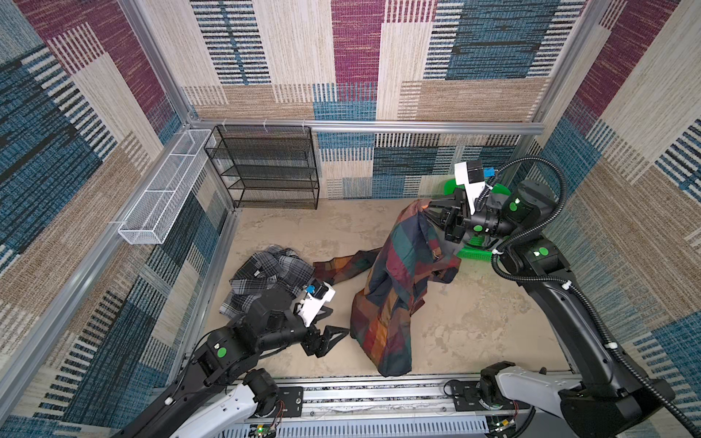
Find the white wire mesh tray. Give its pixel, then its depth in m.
(152, 219), 0.717 m
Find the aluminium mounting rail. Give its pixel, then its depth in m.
(466, 402), 0.742 m
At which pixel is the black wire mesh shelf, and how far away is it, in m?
(259, 166), 1.131 m
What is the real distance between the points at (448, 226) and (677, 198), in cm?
47.9
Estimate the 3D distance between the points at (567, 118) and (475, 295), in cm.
62.5
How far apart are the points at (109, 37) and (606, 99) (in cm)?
124.2
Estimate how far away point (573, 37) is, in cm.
79.1
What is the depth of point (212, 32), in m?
0.756
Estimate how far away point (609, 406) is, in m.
0.375
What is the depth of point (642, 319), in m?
0.644
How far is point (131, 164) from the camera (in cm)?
71.6
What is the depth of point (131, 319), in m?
0.709
